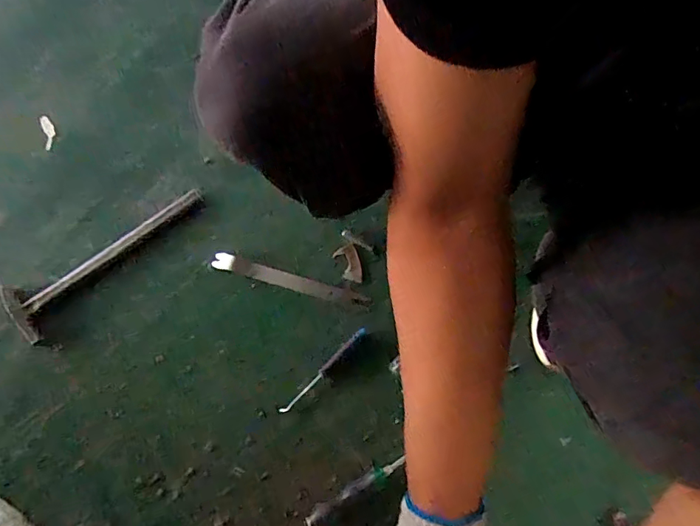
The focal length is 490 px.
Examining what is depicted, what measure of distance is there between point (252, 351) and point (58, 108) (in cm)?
47.6

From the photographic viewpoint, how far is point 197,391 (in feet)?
2.225

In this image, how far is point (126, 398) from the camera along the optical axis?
2.213ft

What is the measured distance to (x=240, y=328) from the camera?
27.52 inches

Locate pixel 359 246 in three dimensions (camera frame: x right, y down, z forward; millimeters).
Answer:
(13, -24, 706)

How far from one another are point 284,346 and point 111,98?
1.487 feet

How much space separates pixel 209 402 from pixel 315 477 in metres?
0.177

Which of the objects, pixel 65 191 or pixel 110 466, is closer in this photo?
pixel 110 466

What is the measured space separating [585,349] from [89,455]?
0.634 metres

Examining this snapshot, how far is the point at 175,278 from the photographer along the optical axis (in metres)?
0.698

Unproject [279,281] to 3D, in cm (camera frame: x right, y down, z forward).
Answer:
(-10.3, 2.6, 71.1)

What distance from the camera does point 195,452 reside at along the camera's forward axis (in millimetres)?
657

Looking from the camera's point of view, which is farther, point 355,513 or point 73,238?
point 73,238

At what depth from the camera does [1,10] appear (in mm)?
807

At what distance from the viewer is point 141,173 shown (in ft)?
2.386

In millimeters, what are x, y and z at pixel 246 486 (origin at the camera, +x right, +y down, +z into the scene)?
(-139, 300, 653)

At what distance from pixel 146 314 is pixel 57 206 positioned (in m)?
0.211

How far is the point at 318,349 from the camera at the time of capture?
68.9cm

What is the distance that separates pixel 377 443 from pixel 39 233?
56.9 centimetres

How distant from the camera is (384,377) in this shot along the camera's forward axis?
678 millimetres
